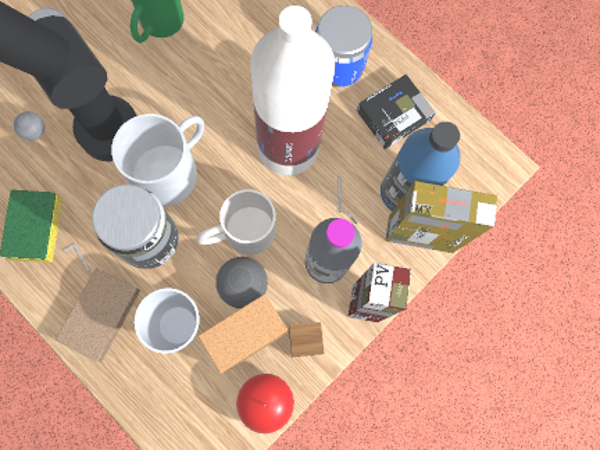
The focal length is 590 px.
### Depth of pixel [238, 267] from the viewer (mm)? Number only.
733

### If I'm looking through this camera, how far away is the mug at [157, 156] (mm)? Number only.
826

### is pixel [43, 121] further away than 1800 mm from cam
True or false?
false

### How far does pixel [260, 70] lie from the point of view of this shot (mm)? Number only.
597

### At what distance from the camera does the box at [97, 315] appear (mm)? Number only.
752

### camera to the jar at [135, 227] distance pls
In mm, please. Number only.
675

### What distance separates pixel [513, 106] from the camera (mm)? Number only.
1553

